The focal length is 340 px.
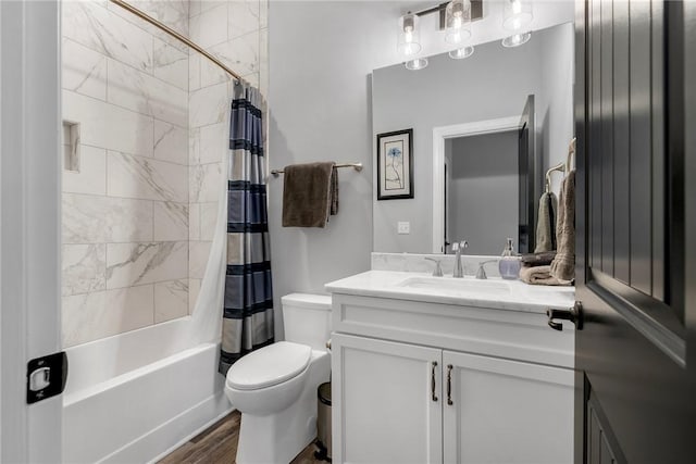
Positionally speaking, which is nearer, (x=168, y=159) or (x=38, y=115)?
(x=38, y=115)

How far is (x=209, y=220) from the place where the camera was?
2.47 metres

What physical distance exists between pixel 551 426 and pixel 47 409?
1277 mm

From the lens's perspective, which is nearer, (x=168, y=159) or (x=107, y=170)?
(x=107, y=170)

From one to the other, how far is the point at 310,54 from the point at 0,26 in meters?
1.88

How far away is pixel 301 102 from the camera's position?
212 centimetres

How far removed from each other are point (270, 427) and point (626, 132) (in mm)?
1654

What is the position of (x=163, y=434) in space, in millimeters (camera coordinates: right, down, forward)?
(-922, 1012, 1699)

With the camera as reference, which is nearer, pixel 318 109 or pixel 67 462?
pixel 67 462

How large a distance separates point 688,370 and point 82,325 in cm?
244

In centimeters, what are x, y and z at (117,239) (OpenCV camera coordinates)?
(-142, 5, 209)

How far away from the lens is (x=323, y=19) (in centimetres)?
204

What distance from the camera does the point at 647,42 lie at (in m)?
0.37

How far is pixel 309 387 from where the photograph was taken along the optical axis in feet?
5.79

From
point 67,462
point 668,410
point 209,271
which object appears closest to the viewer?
point 668,410

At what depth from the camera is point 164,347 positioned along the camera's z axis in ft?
7.30

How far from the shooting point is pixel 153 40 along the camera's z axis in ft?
7.58

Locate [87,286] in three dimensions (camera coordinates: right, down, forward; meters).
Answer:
(-1.49, 0.31, 1.94)

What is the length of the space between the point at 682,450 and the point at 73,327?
2.41 metres

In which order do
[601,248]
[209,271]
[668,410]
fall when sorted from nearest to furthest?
[668,410] < [601,248] < [209,271]

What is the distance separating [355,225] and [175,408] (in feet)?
4.46

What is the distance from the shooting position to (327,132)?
2047 mm

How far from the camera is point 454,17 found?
63.9 inches
